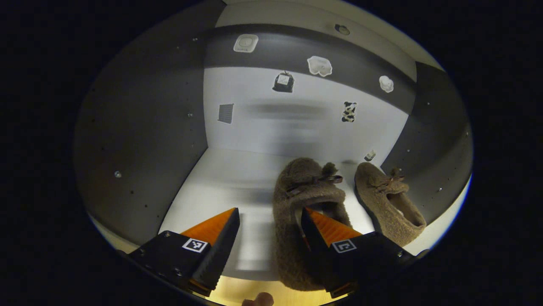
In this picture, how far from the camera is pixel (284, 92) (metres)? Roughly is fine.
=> Around 0.21 m.
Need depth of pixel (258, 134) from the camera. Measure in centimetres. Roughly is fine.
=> Its depth is about 27 cm.
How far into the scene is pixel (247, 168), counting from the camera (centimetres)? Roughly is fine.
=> Pixel (247, 168) sits about 25 cm away.
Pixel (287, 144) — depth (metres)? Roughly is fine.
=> Roughly 0.28 m from the viewpoint.
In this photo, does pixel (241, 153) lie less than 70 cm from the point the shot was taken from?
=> yes
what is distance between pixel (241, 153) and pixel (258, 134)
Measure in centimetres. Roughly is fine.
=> Estimated: 6 cm.
